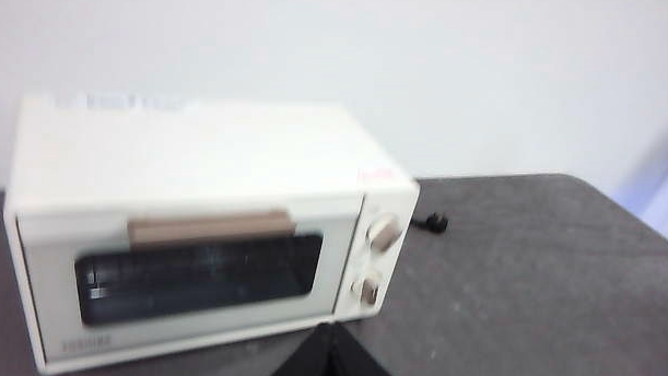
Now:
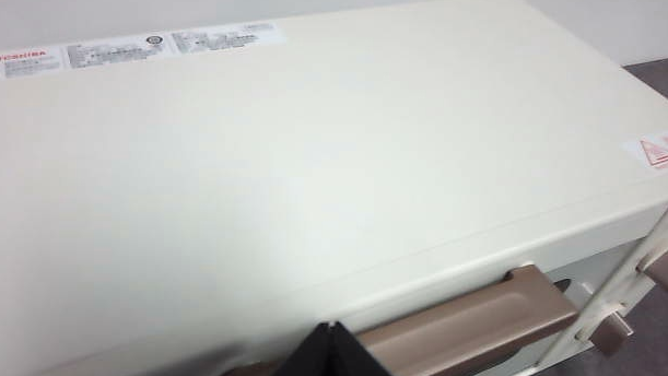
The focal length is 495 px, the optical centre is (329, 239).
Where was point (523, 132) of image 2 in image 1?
[304, 160]
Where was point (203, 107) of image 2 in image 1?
[149, 130]
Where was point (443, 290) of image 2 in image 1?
[236, 206]
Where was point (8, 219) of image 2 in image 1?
[49, 154]
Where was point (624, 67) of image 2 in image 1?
[472, 175]
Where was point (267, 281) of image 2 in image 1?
[157, 188]
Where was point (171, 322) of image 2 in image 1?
[112, 193]
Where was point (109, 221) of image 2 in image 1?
[94, 161]
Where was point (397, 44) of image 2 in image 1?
[262, 119]
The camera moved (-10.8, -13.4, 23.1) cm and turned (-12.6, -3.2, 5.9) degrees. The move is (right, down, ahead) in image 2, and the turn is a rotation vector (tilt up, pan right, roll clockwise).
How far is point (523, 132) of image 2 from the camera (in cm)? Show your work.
Same point in image 1: (304, 160)
Lens distortion: small
With the camera's turn undone = (304, 160) rotated by (12.6, 3.2, -5.9) degrees = (317, 45)
Parallax in x = 317 - 523 = -206 px
Pixels from centre = 317 - 329 = -12 px
Depth = (focal length * move right - pixels from centre * move ahead) / parallax = (495 * (-10.8) - (-12) * 23.1) / (-206) = (-5346 - (-277.2)) / (-206) = -5068.8 / (-206) = 24.6 cm
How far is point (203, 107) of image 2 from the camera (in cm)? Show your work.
Same point in image 1: (149, 130)
Lens distortion: small
With the camera's turn undone = (149, 130) rotated by (12.6, 3.2, -5.9) degrees = (152, 31)
Parallax in y = 31 - 107 = -76 px
Pixels from centre = 31 - 239 = -208 px
Depth = (focal length * move down - pixels from centre * move ahead) / parallax = (495 * (-13.4) - (-208) * 23.1) / (-76) = (-6633 - (-4804.8)) / (-76) = -1828.2 / (-76) = 24.1 cm
